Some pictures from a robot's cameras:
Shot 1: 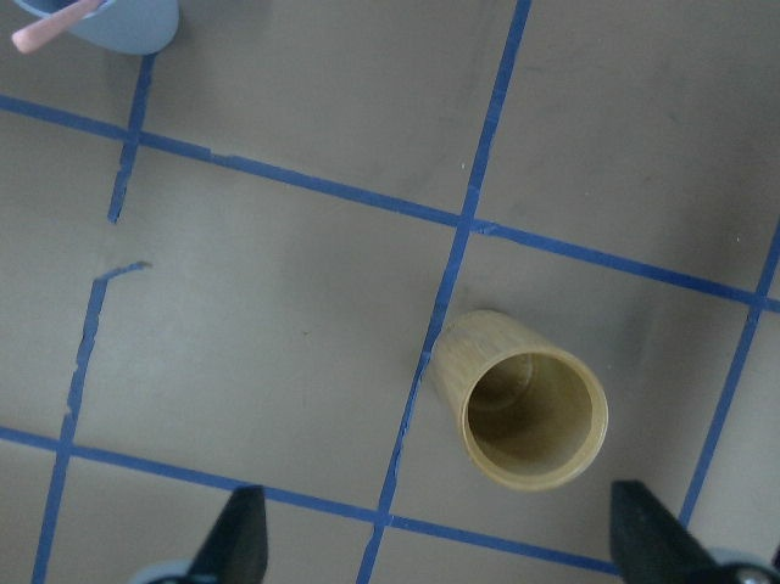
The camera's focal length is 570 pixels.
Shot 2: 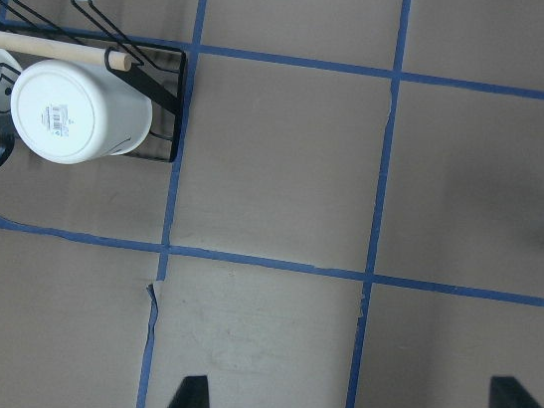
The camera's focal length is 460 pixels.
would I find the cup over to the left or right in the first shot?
right
